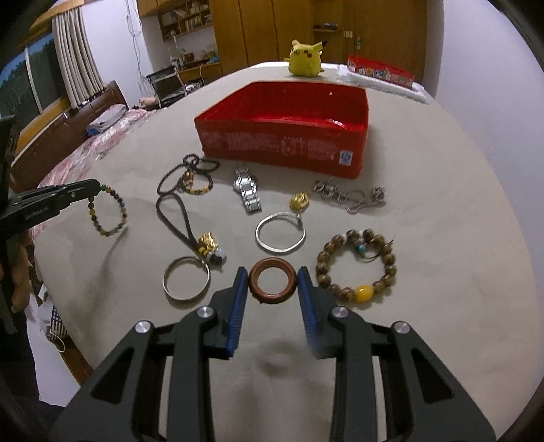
Is distance camera to the spot at pixel (231, 329) smaller than 1 inch?
no

For this image, determine the depth of the spot at pixel (272, 52). (in inches)
65 inches

Let me know how far beyond the spot at pixel (357, 293) the spot at pixel (227, 121) sits along the viewing direction. (in inches)
4 inches

How far into the scene is the spot at pixel (107, 272), counting from the camera? (in inches)
7 inches

